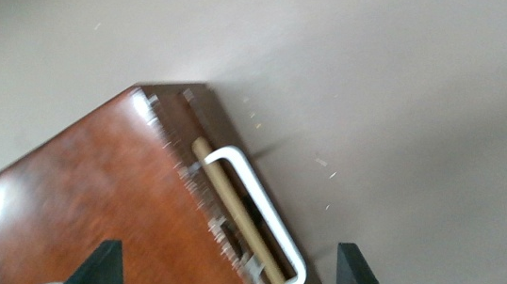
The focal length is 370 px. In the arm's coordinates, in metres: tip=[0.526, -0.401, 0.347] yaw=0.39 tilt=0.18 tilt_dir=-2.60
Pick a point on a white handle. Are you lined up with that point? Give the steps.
White handle: at (233, 155)
Where the gripper would land: (292, 127)
Offset right in the picture ≈ -0.047 m
Offset up in the picture ≈ -0.004 m
Picture right, in the arm's axes = (cos(yaw), sin(yaw)) = (cos(0.39), sin(0.39)) = (0.925, 0.380)
Picture up, in the arm's axes = (-sin(yaw), cos(yaw)) = (-0.380, 0.925)
Move = offset right · picture right + offset up · picture up = -0.047 · (0.925, 0.380) + (-0.004) · (-0.380, 0.925) = (-0.042, -0.022) m
Goal = tip + move = (0.526, -0.401) + (-0.042, -0.022) = (0.484, -0.423) m
Length of the move = √((-0.042)² + (-0.022)²) = 0.047 m
Lined up (within 0.02 m)? 0.047 ≥ 0.02, so no
